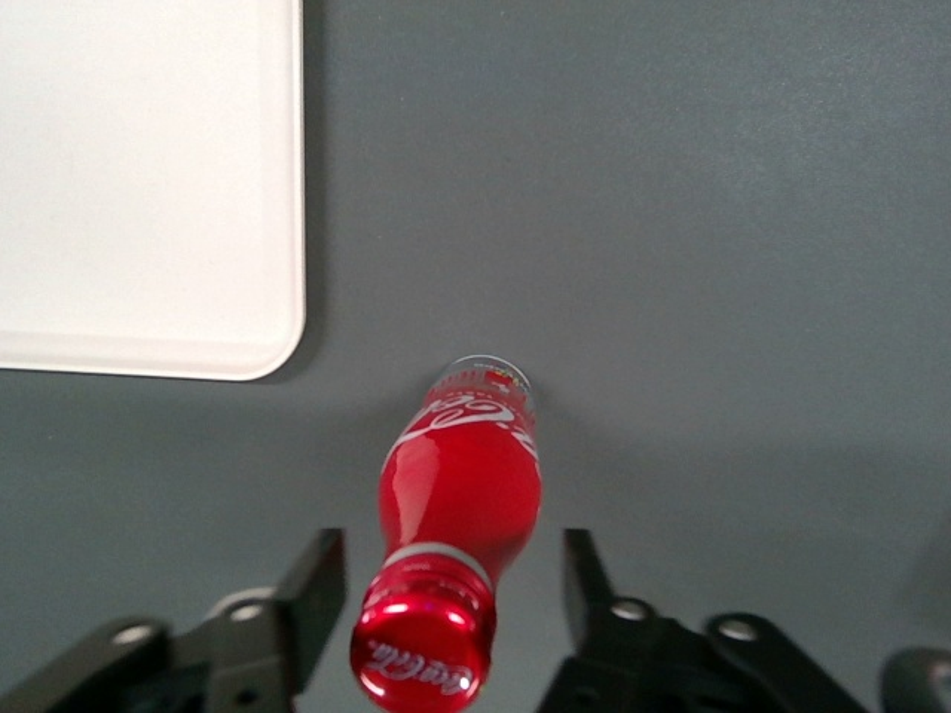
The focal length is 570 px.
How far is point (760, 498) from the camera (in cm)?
29.6
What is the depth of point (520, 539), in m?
0.163
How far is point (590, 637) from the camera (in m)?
0.098
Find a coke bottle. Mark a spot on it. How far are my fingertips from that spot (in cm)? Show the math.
Where the fingertips would meet: pixel (446, 554), depth ≈ 15.5 cm
Coke bottle: pixel (461, 482), depth ≈ 16.2 cm
Ahead = object depth − fingertip depth = 16.2 − 15.5 = 0.7 cm
Right of the fingertips ≈ 0.4 cm
Down from the fingertips ≈ -1.8 cm
Distance = √(ahead² + right² + down²) = √(0.7² + 0.4² + (-1.8)²) = 2.0 cm
